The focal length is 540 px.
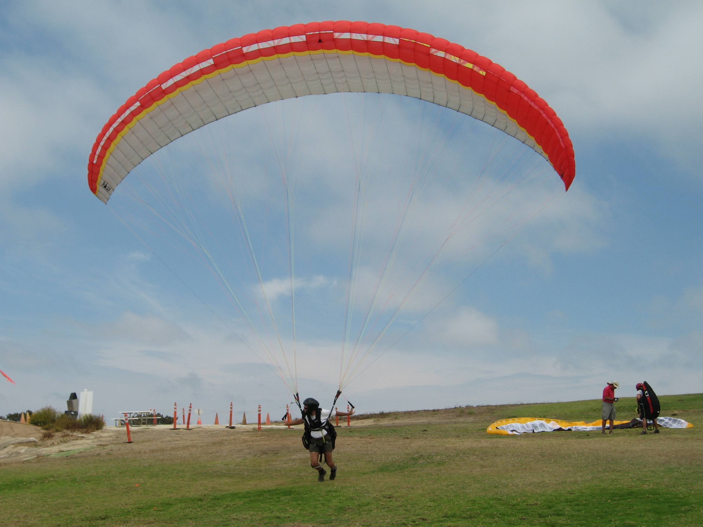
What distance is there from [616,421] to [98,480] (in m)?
13.9

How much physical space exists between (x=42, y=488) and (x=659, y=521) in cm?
884

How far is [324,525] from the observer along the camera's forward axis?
237 inches

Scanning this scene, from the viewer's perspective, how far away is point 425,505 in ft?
21.8

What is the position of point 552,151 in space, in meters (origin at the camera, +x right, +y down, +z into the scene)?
(4.36, -2.43, 11.79)

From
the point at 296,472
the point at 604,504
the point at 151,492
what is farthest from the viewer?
the point at 296,472

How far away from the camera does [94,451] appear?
13.4m

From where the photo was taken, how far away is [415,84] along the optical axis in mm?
12227

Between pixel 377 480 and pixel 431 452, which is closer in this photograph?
pixel 377 480

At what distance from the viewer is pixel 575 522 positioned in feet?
18.6

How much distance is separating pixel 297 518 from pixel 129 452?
836 centimetres

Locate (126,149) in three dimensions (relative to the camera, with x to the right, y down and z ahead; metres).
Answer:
(-5.49, -2.77, 13.23)

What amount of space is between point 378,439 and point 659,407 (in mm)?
7276

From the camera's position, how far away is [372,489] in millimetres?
7754

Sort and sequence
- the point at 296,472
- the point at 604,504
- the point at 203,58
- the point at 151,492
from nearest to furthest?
the point at 604,504
the point at 151,492
the point at 296,472
the point at 203,58

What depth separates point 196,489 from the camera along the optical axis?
8.48 meters

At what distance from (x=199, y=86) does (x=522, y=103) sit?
7208 millimetres

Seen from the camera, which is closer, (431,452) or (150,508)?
(150,508)

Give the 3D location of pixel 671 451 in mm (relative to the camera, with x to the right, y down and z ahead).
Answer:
(5641, 3306, 9555)

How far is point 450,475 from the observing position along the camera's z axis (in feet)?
27.9

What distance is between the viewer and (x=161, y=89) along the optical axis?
12.4 meters

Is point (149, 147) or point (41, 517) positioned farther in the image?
point (149, 147)

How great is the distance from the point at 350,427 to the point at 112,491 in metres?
11.5
